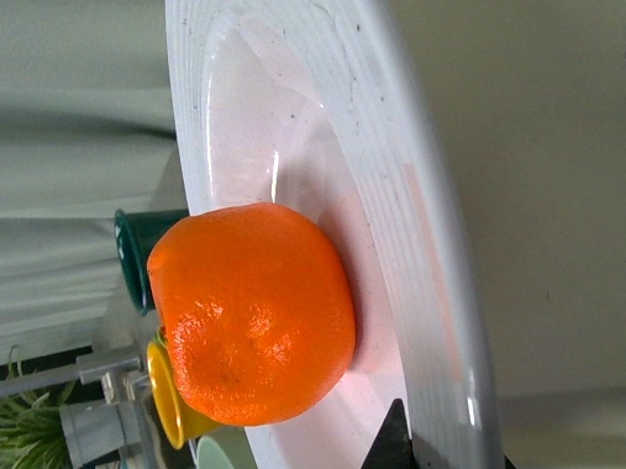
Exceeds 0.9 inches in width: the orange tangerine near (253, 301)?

yes

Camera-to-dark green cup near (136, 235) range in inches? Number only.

12.5

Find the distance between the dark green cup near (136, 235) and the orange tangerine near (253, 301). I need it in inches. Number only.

8.8

